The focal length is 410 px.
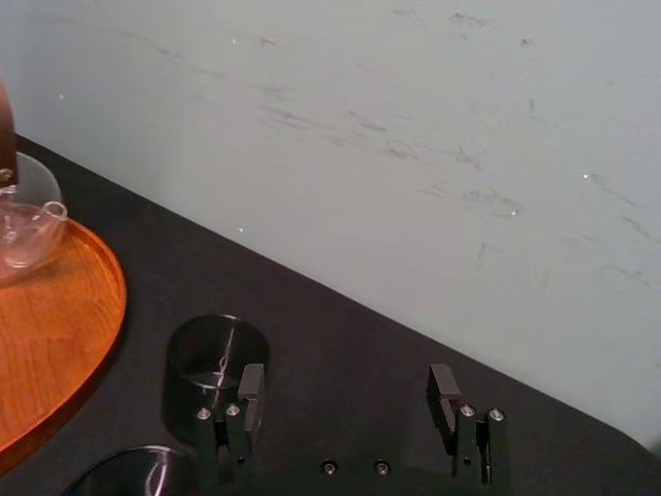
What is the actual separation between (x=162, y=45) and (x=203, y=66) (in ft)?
0.18

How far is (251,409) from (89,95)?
0.50m

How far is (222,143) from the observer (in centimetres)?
45.0

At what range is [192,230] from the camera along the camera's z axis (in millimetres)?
482

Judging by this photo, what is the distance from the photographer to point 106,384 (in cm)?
28.0

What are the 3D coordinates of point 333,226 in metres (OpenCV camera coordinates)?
(0.000, -0.030, 0.439)

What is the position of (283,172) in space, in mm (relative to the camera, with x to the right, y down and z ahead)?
(-53, -88, 437)

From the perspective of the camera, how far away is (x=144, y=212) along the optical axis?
48.9cm

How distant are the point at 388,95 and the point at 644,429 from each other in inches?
16.00

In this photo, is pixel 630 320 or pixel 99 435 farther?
pixel 630 320

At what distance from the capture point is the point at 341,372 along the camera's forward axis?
353mm

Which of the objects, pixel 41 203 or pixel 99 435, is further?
pixel 41 203

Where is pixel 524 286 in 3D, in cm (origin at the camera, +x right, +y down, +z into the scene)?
(18.3, 3.1, 38.8)

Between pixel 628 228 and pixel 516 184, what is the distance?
9.7 cm

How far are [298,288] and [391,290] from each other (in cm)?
10.1

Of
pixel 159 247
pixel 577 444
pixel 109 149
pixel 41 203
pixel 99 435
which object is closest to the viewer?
pixel 99 435

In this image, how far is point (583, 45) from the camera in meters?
0.31

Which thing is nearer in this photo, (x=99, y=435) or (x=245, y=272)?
(x=99, y=435)

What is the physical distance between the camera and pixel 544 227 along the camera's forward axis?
36.2 centimetres

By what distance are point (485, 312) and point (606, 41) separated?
0.25m

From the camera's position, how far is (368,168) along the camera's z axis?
0.40m

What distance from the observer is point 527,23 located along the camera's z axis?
31.3cm

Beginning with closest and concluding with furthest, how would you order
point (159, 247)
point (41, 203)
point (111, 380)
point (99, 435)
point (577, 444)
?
1. point (99, 435)
2. point (111, 380)
3. point (41, 203)
4. point (577, 444)
5. point (159, 247)
